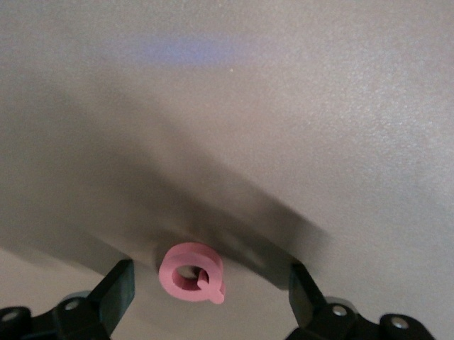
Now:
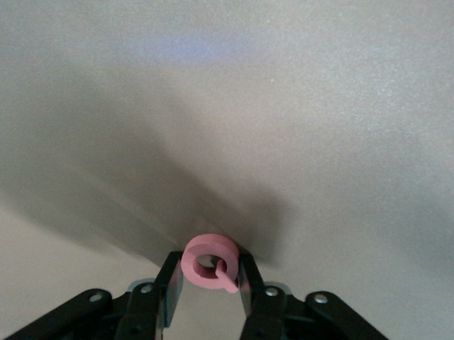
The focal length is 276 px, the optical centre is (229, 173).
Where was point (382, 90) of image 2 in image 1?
[350, 73]
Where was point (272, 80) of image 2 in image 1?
[229, 70]
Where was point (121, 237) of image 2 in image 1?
[88, 253]
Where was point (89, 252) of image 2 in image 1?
[56, 271]
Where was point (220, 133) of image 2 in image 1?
[181, 133]
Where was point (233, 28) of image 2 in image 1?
[181, 16]
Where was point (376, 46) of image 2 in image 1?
[339, 25]
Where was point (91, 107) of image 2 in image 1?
[36, 114]
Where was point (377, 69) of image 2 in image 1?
[342, 51]
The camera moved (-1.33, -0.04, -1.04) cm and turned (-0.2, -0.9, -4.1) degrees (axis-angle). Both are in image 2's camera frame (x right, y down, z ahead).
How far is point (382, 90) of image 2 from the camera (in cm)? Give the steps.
Match in image 1: (350, 73)
Lens distortion: small
Corrected for the turn = (350, 73) rotated by (0.2, 0.9, 4.1) degrees = (362, 80)
Disparity in x = 362 - 382 = -20 px
Pixels from centre = 362 - 229 = 133 px
Depth = (focal length * move right - pixels from centre * move ahead) / disparity = (276 * (-1.33) - 133 * (-1.04)) / (-20) = (-367.08 - (-138.32)) / (-20) = -228.76 / (-20) = 11.4 cm
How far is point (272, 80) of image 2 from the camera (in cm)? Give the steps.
Match in image 1: (229, 70)
Lens distortion: small
Corrected for the turn = (229, 70) rotated by (0.2, 0.9, 4.1) degrees = (241, 69)
Disparity in x = 241 - 272 = -31 px
Pixels from centre = 241 - 229 = 12 px
Depth = (focal length * move right - pixels from centre * move ahead) / disparity = (276 * (-1.33) - 12 * (-1.04)) / (-31) = (-367.08 - (-12.48)) / (-31) = -354.6 / (-31) = 11.4 cm
